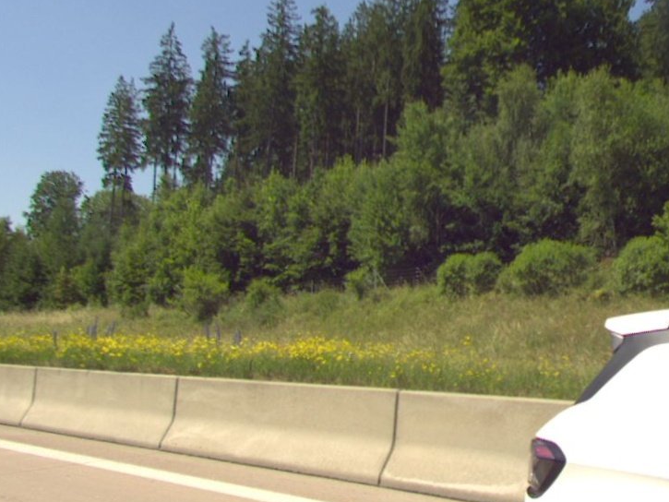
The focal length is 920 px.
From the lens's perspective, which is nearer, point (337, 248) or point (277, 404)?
point (277, 404)

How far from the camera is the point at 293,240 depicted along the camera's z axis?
60125 millimetres

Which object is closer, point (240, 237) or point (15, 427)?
point (15, 427)

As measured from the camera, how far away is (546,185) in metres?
47.4

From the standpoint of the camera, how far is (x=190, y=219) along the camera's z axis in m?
67.2

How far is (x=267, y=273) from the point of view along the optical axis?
61.2 meters

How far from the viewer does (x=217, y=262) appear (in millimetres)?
63458

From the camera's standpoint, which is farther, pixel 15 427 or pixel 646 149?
pixel 646 149

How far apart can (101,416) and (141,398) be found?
0.88 metres

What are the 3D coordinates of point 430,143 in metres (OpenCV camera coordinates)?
(5.64, -6.02, 53.15)

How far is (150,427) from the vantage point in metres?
10.8

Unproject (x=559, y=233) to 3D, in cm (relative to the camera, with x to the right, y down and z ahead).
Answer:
(1187, -96, 4761)

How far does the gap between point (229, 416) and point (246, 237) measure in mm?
54403

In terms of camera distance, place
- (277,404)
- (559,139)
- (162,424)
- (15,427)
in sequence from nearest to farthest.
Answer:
(277,404) → (162,424) → (15,427) → (559,139)

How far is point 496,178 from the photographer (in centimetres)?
5247

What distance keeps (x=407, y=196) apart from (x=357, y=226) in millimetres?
5260

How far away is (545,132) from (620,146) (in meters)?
8.98

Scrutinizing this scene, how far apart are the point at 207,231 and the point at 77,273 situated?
22.0 m

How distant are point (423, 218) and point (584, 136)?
394 inches

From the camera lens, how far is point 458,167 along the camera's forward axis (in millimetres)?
52228

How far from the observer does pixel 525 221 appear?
157 feet

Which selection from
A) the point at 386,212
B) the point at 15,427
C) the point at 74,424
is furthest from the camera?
the point at 386,212

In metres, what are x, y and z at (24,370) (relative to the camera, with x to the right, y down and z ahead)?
(-4.31, 1.65, 13.46)
